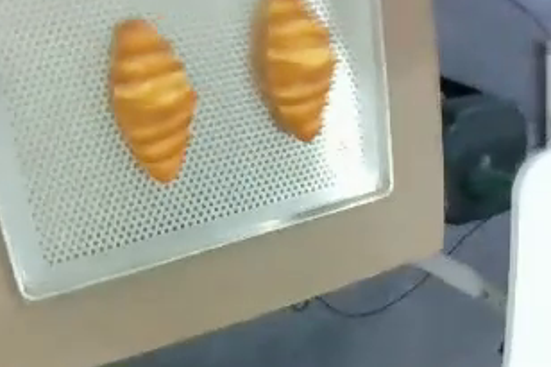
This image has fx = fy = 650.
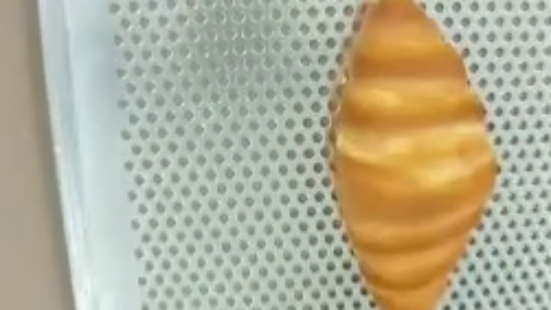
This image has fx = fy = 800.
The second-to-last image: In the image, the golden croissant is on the left.
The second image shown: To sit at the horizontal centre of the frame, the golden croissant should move left.
